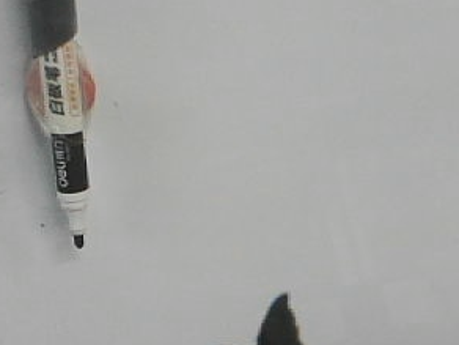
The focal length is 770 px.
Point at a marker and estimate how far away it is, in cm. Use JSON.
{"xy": [60, 82], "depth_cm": 32.8}
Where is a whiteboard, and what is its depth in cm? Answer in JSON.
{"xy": [434, 111], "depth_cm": 40.0}
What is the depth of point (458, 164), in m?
0.41
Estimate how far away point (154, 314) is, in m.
0.41
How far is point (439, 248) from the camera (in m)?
0.43
